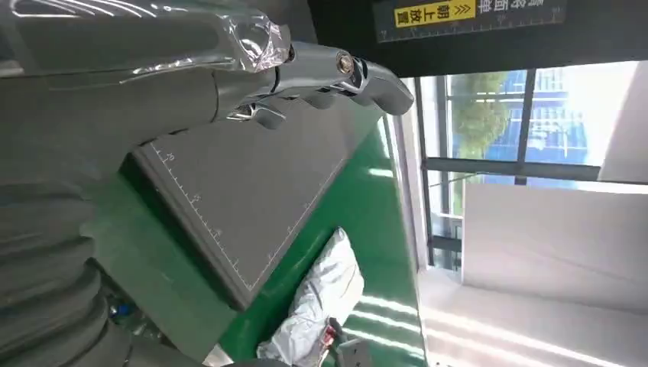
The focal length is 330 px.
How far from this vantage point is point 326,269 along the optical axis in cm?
60.2

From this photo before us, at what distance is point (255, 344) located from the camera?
0.455m

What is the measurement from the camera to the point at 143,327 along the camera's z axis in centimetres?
33.1

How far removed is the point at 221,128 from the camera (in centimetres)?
34.5

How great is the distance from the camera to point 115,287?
297 mm

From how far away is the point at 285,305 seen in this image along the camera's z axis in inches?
20.29
